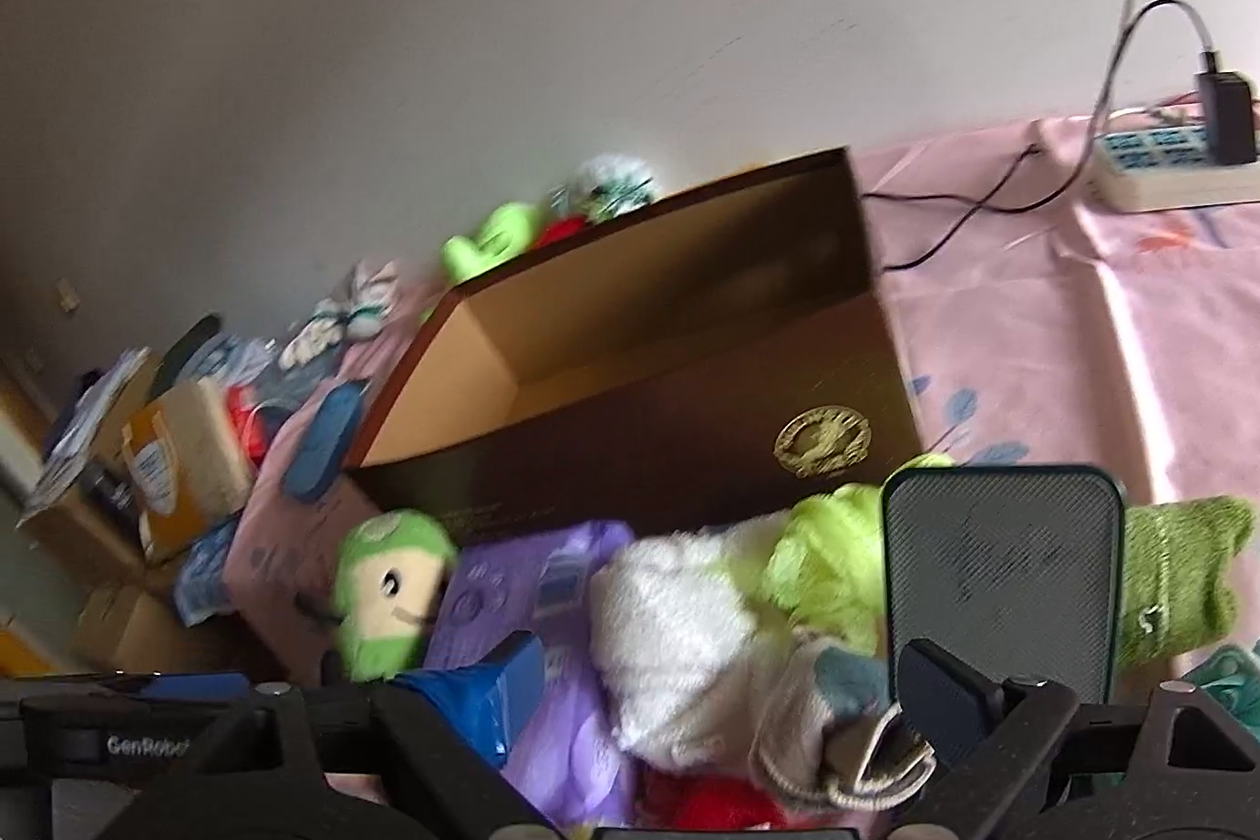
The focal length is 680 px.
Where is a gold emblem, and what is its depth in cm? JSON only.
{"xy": [822, 441], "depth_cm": 29.7}
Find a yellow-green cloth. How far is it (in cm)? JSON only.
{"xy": [1177, 606], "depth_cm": 20.3}
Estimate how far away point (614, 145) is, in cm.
66.8
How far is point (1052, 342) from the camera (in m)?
0.35
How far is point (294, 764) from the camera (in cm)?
6.0
